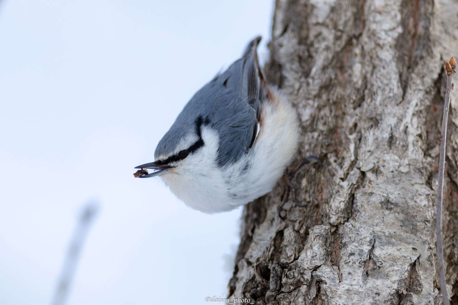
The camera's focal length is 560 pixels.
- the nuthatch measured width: 0.061m
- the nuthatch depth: 0.291m
